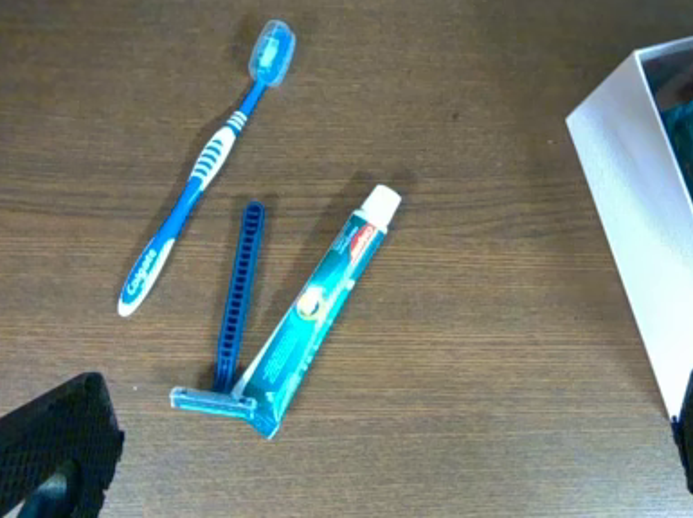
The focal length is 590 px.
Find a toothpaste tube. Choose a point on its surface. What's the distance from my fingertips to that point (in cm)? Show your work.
Where the fingertips would meet: at (396, 401), depth: about 9.5 cm
Toothpaste tube: at (270, 380), depth: about 30.4 cm
Ahead = object depth - fingertip depth = 30.4 - 9.5 = 20.9 cm
Right of the fingertips: about -6.8 cm
Down from the fingertips: about 6.3 cm
Distance = sqrt(ahead^2 + right^2 + down^2) = sqrt(20.9^2 + (-6.8)^2 + 6.3^2) = 22.9 cm
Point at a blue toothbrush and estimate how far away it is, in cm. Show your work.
Pixel: (276, 44)
Opposite edges: (129, 315), (288, 27)
Apparent size = sqrt((288 - 129)^2 + (315 - 27)^2) = 329 px
True size: about 18.5 cm
Depth = focal length * true size / apparent size = 590 * 18.5 / 329 = 33.2 cm
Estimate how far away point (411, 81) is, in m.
0.364
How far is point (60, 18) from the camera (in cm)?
35.6
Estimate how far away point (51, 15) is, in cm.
35.7
